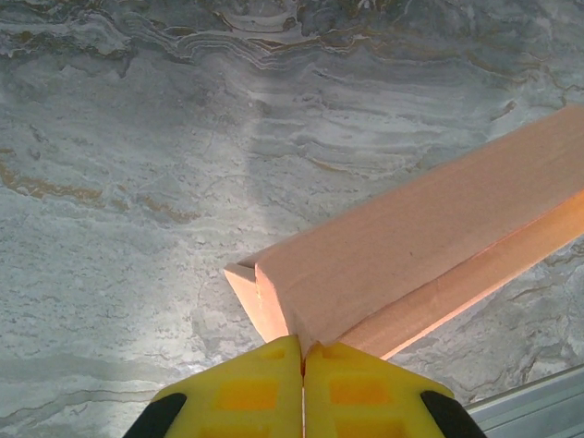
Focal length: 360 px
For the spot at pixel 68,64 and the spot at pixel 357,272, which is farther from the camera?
the spot at pixel 68,64

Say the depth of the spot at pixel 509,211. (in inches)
~4.1 inches

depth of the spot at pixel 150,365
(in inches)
~8.2 inches

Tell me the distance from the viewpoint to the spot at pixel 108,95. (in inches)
~8.0 inches

